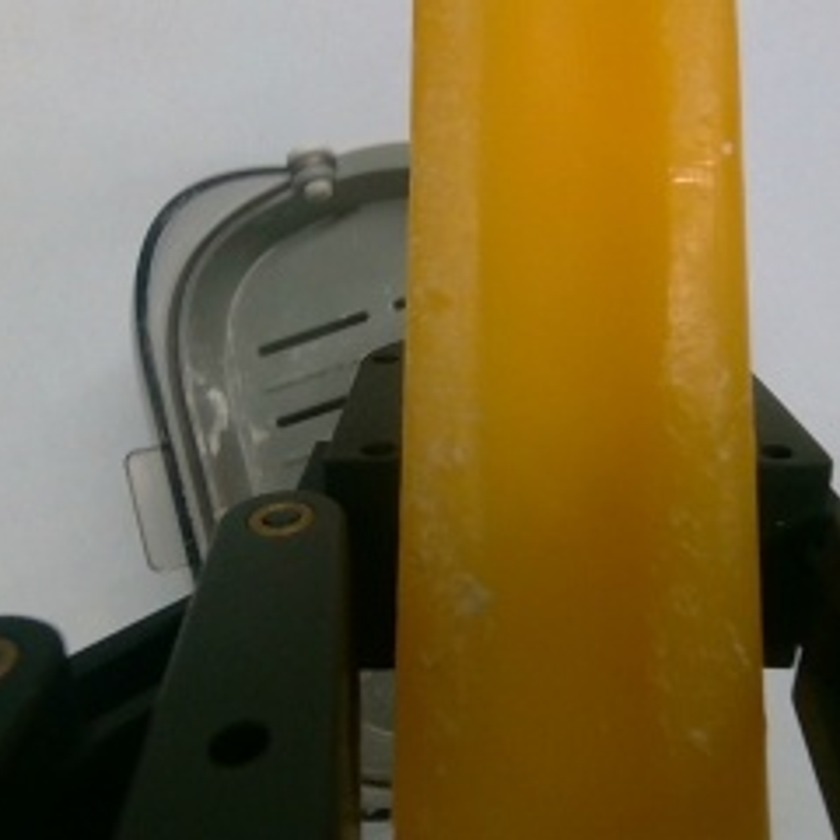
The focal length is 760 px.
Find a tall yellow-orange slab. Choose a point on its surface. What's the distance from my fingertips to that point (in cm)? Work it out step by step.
Where the fingertips would meet: at (530, 387), depth ≈ 10.8 cm
Tall yellow-orange slab: at (582, 719), depth ≈ 7.0 cm
Forward = object depth − fingertip depth = 7.0 − 10.8 = -3.8 cm
Right of the fingertips ≈ 0.3 cm
Down from the fingertips ≈ 3.2 cm
Total distance = √(forward² + right² + down²) = √((-3.8)² + 0.3² + 3.2²) = 5.0 cm
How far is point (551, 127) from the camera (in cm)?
7.6
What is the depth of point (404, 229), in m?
0.163
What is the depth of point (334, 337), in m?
0.163
